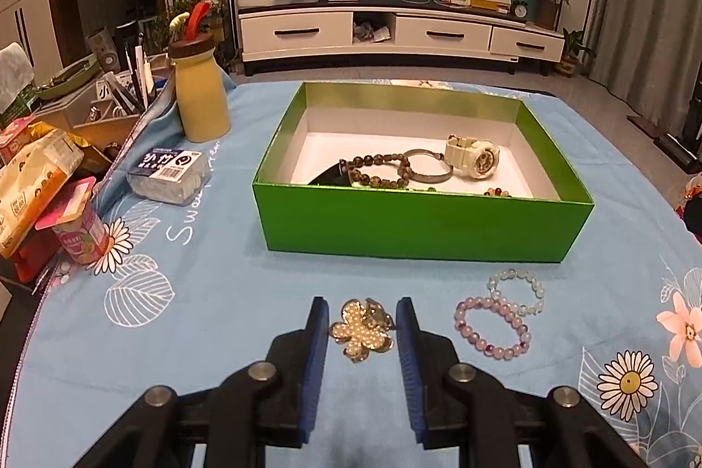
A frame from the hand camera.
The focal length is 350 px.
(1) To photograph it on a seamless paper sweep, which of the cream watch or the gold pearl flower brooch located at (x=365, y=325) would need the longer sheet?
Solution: the cream watch
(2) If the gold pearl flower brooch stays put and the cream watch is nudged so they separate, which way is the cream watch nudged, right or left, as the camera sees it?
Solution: right
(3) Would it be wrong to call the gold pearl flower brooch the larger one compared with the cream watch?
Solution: yes
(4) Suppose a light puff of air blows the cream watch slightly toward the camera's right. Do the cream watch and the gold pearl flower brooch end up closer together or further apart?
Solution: further apart
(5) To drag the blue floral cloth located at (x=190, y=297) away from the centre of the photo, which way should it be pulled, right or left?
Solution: left
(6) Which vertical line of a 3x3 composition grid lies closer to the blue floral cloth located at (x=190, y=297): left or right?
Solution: left
